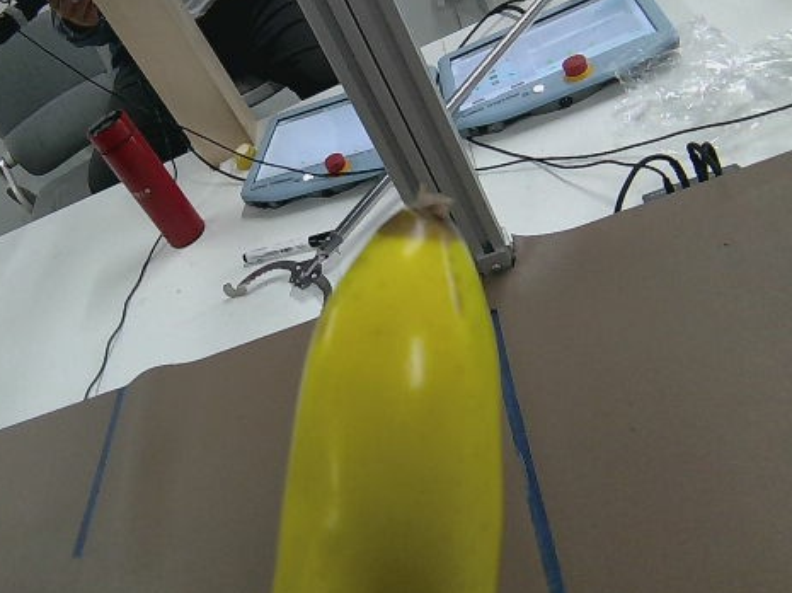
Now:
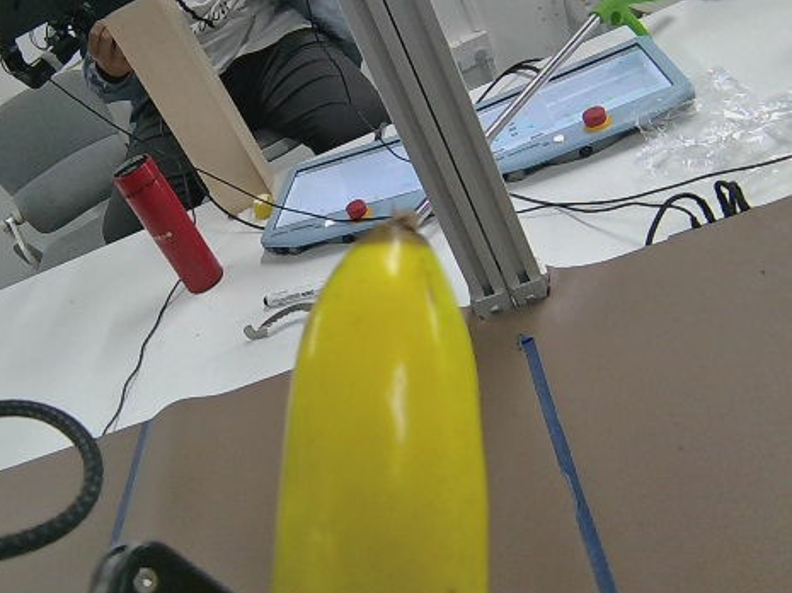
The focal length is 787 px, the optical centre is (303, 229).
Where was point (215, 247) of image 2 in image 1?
[196, 201]
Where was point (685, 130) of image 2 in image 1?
[665, 81]
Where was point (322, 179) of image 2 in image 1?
[303, 130]
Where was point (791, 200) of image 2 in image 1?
[760, 167]
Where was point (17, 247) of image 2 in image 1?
[10, 191]
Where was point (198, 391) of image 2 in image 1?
[175, 354]
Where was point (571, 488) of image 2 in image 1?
[524, 468]
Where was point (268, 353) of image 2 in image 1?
[246, 313]
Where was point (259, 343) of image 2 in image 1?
[238, 302]
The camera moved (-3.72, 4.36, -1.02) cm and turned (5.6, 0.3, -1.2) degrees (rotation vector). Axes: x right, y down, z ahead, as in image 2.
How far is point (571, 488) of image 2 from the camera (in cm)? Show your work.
Same point in image 1: (524, 468)
Lens distortion: small
Without the rotation = (524, 468) rotated by (-5.6, -0.3, 1.2) degrees = (521, 559)
Parallax in y = 559 - 488 = 71 px
Pixels from centre = 559 - 229 = 330 px
Depth = (focal length * move down - pixels from centre * move ahead) / parallax = (787 * 4.36 - 330 * (-1.02)) / 71 = (3431.32 - (-336.6)) / 71 = 3767.92 / 71 = 53.1 cm
